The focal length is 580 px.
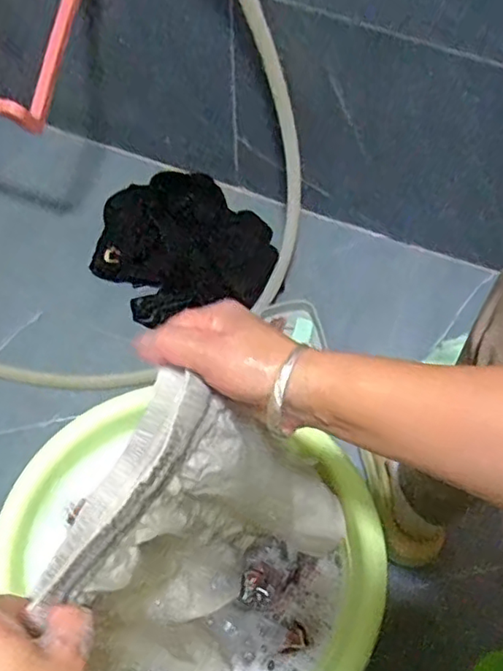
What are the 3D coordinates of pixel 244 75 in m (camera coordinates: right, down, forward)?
(-0.009, -0.302, 0.875)

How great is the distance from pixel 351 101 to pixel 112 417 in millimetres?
510

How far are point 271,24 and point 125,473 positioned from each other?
60.9cm

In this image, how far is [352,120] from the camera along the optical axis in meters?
0.89

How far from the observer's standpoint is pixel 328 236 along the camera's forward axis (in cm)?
102.1

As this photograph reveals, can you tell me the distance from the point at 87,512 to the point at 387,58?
644mm

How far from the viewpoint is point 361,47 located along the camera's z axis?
0.80m

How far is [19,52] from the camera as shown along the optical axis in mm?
978

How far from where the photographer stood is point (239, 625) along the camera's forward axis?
57.6 cm

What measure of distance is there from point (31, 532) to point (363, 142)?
0.67m

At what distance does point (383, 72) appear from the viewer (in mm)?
811

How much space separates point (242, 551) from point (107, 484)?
0.822 ft

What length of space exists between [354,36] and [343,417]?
22.60 inches

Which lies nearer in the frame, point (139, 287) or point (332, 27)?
point (332, 27)

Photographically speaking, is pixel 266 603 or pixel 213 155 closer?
pixel 266 603

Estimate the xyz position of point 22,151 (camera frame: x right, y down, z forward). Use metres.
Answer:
(-0.369, -0.266, 1.081)

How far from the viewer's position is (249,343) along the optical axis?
376 millimetres

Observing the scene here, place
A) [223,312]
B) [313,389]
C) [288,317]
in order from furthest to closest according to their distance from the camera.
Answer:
[288,317], [223,312], [313,389]

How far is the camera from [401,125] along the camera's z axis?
0.86m

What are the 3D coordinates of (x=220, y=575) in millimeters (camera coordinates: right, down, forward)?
(-35, 264, 590)

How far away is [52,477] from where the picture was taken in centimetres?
64.5

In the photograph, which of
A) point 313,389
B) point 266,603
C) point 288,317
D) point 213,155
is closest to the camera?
point 313,389

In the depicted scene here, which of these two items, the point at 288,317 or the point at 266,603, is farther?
the point at 288,317
